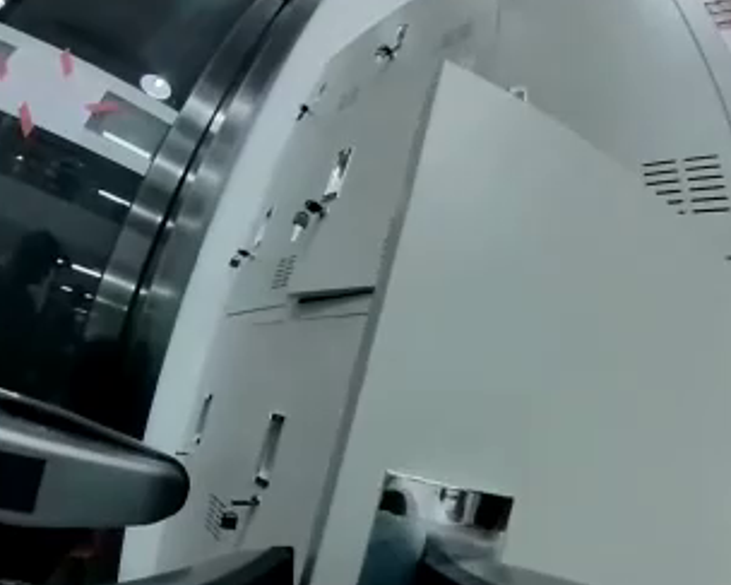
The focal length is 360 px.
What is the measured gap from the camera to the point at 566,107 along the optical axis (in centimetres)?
36.6

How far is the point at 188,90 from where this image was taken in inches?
40.92

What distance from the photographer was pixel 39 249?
0.747 metres

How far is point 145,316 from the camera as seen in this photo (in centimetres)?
71.3

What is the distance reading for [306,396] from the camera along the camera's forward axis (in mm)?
463

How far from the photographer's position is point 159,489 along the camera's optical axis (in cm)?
11.4

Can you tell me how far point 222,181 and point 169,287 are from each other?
288mm

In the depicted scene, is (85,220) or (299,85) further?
(299,85)

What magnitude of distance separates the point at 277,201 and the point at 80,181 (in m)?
0.548

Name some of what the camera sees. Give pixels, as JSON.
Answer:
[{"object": "locker door", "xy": [609, 331]}]

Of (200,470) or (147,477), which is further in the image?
(200,470)

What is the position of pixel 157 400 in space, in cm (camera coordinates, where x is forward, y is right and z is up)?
(70.1, -45.5, -21.7)

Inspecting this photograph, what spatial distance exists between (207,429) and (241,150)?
2.253 feet

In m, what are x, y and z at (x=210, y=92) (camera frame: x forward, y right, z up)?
(1.077, -0.474, 0.642)

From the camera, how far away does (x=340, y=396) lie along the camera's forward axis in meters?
0.417

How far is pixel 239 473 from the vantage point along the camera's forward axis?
0.501 metres

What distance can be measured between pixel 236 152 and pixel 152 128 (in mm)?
318

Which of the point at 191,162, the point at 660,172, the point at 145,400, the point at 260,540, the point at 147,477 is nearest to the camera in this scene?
the point at 147,477
